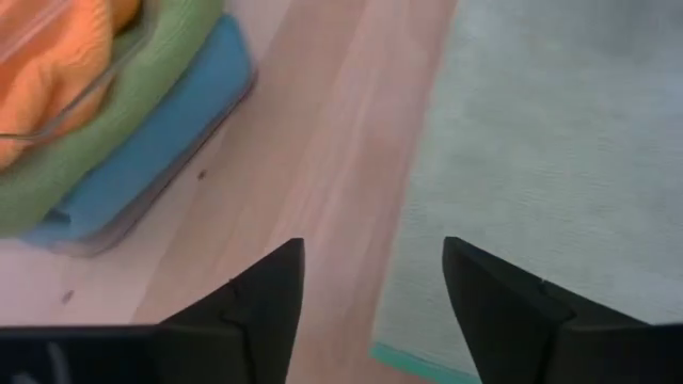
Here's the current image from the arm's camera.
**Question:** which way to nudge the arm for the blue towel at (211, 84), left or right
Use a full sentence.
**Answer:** Relative to my fingers, the blue towel at (211, 84) is on my left.

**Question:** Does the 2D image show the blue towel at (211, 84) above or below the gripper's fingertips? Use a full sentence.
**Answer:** The blue towel at (211, 84) appears above the gripper's fingertips in the 2D image.

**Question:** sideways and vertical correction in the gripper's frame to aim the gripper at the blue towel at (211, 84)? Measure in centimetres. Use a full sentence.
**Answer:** Aligning the claw with the blue towel at (211, 84) in the gripper's own frame takes 7.6 centimetres left and 4.9 centimetres up.

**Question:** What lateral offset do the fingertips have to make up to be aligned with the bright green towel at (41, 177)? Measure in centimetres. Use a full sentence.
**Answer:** Seen from the wrist camera, the bright green towel at (41, 177) is offset from the fingertips by 11.8 centimetres left.

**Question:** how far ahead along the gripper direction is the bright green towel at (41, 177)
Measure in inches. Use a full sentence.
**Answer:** The remaining forward travel before the fingers are even with the bright green towel at (41, 177) is 0.8 inches.

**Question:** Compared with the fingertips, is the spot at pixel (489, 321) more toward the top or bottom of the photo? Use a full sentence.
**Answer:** The spot at pixel (489, 321) is nearer the bottom of the photo than the fingertips.

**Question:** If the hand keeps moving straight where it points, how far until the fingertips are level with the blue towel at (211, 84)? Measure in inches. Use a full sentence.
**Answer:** The approach-axis offset between the TCP and the blue towel at (211, 84) is 3.2 inches.

